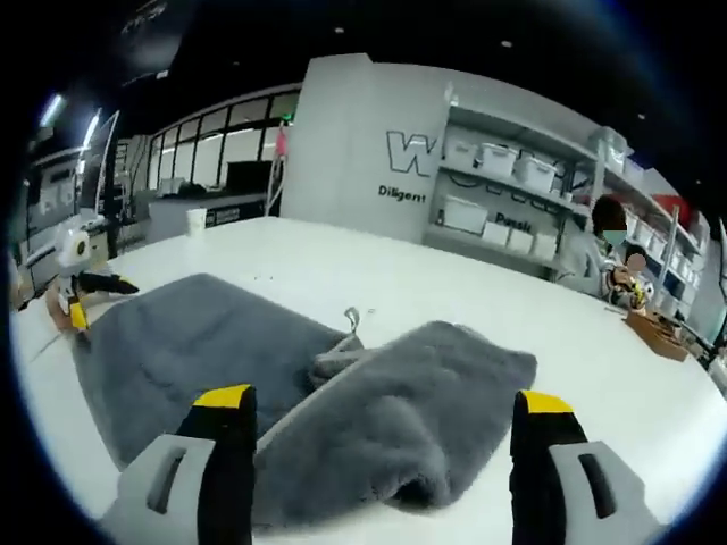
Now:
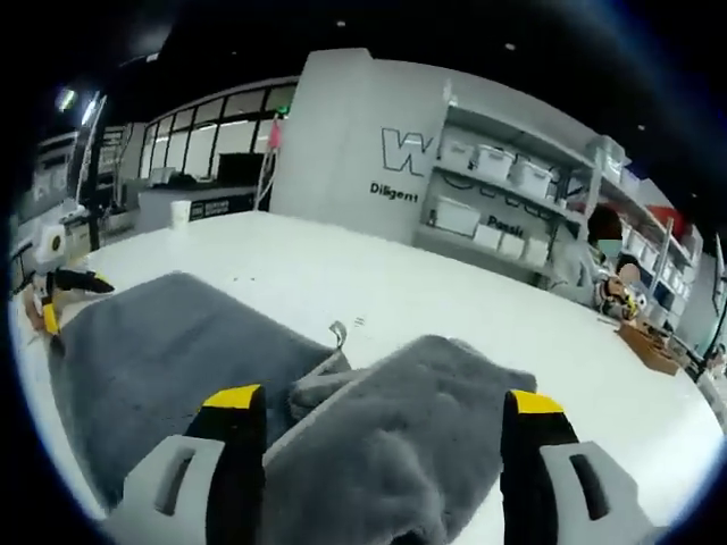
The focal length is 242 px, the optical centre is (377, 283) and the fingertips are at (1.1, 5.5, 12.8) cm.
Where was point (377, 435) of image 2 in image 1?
[385, 399]
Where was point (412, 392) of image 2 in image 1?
[418, 367]
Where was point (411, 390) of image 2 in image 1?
[417, 366]
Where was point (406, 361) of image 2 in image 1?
[413, 343]
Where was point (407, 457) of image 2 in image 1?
[412, 418]
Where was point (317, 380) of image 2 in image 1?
[334, 356]
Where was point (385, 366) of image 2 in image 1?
[393, 346]
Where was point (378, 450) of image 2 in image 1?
[386, 411]
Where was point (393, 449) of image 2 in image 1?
[399, 411]
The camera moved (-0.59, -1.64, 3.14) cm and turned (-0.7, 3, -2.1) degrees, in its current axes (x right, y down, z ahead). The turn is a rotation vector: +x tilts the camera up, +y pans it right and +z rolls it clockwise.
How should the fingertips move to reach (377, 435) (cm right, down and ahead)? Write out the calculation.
In image 1: (385, 399)
Lens distortion: too large to triangulate
Estimated depth ≈ 15.2 cm
Right of the camera ≈ 0.0 cm
Down from the camera ≈ 11.2 cm
From the fingertips = (right, down, depth) - fingertips = (0.0, 11.2, 15.2) - (1.1, 5.5, 12.8) = (-1.1, 5.7, 2.4) cm
Between the fingers? no
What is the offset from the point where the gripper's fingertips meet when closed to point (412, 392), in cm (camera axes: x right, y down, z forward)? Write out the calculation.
In image 1: (418, 367)
Lens distortion: too large to triangulate
Estimated depth ≈ 20.4 cm
Right of the camera ≈ 3.2 cm
Down from the camera ≈ 10.0 cm
From the fingertips = (right, down, depth) - fingertips = (3.2, 10.0, 20.4) - (1.1, 5.5, 12.8) = (2.1, 4.5, 7.6) cm
Between the fingers? no
